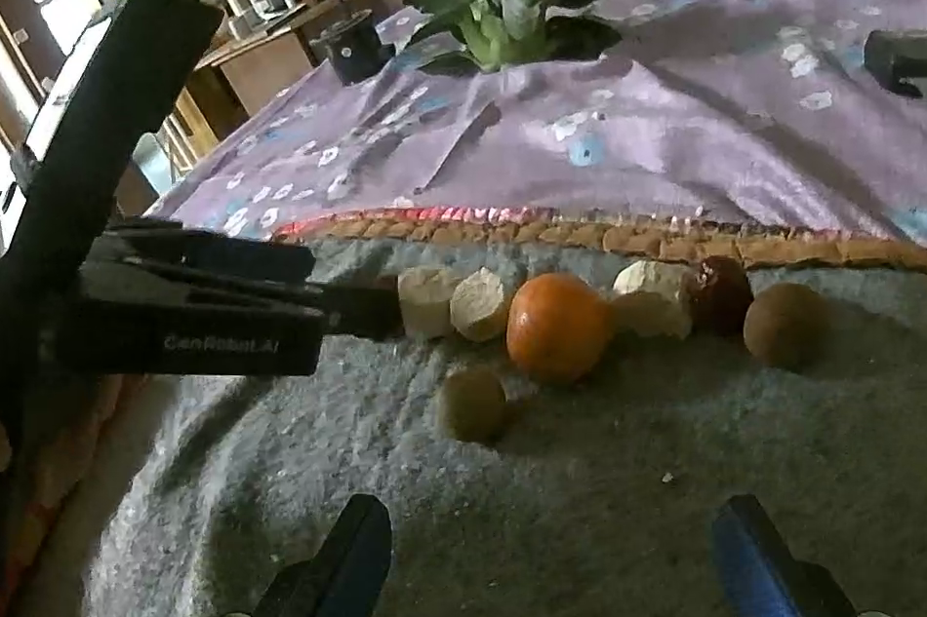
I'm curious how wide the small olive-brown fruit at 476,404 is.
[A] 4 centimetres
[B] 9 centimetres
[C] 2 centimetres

[C] 2 centimetres

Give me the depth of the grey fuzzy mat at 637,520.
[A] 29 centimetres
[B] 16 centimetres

[B] 16 centimetres

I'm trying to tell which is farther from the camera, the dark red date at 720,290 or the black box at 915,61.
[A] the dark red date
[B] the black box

[B] the black box

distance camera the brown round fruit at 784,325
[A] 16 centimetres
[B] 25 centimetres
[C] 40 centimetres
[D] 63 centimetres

[A] 16 centimetres

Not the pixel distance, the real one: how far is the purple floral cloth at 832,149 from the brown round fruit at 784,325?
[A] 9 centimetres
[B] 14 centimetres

[B] 14 centimetres

